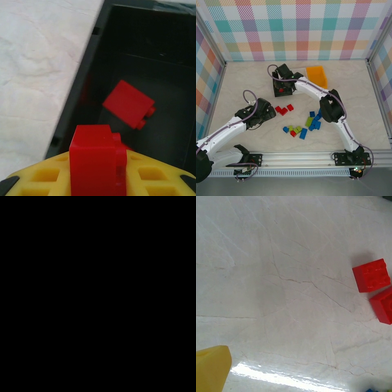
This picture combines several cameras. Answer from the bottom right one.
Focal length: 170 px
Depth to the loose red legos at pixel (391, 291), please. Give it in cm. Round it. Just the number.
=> 18
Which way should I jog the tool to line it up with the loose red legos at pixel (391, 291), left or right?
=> right
